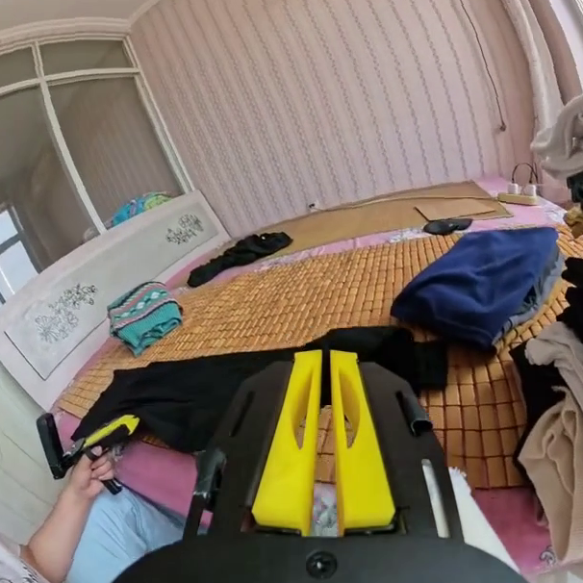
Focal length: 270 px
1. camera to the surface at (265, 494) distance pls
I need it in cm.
5.4
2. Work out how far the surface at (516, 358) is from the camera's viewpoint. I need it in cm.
24.6
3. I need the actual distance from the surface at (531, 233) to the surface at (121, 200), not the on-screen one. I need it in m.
2.784
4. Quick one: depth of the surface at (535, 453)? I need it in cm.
13.8
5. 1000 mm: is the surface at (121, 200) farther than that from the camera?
yes
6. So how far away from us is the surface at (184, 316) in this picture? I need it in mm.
988
